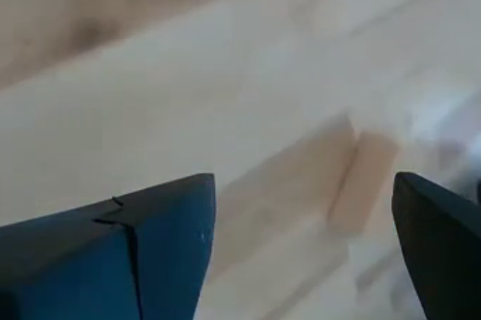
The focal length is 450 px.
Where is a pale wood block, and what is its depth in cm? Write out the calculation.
Location: (372, 172)
Endpoints: (347, 232), (386, 137)
Size in pixels = √((386 − 347)² + (232 − 137)²) = 103 px
Real size ≈ 6.4 cm
Depth = focal length × real size ÷ size in pixels = 450 × 6.4 ÷ 103 = 28.0 cm
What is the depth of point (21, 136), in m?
0.170
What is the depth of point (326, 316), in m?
0.299
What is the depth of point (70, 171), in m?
0.184
